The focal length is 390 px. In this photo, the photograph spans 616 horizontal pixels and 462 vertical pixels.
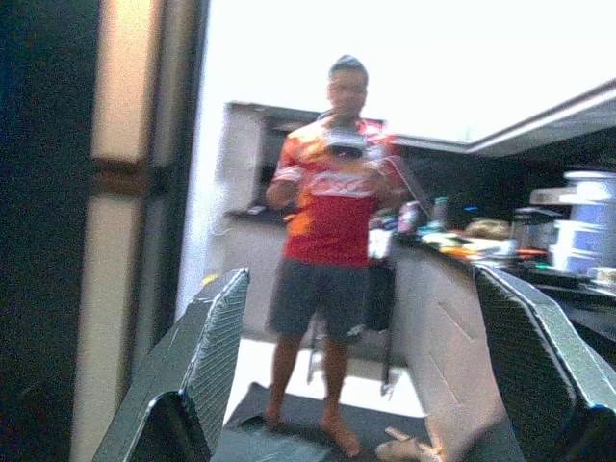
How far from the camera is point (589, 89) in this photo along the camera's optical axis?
121.5cm

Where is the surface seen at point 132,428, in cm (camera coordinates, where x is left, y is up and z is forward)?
(2.8, -3.1, 6.2)

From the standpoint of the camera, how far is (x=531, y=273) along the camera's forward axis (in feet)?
3.647

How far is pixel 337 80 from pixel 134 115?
705 mm

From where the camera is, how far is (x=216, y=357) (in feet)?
0.270

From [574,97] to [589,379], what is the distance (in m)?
1.536

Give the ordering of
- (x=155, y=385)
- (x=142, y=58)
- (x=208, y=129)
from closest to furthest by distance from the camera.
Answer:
1. (x=155, y=385)
2. (x=142, y=58)
3. (x=208, y=129)

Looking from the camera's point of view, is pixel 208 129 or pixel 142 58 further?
pixel 208 129

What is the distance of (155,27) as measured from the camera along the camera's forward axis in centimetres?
87.0

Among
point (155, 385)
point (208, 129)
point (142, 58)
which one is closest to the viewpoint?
point (155, 385)

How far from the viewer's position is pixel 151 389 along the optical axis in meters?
0.067

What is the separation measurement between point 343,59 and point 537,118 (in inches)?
31.57

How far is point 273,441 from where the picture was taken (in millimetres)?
355

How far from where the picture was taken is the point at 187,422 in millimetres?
69

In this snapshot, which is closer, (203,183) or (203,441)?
(203,441)

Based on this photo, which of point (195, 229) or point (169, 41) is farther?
point (195, 229)

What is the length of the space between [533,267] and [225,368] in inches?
50.31

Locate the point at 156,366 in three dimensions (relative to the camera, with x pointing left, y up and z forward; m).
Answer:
(0.029, -0.025, 0.072)

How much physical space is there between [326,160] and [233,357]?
1305mm

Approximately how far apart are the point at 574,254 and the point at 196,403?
5.257 ft

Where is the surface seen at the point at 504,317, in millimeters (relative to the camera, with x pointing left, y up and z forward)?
(-45, -20, 92)

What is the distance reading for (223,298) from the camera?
0.296ft

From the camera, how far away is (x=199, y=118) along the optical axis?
104.1 cm
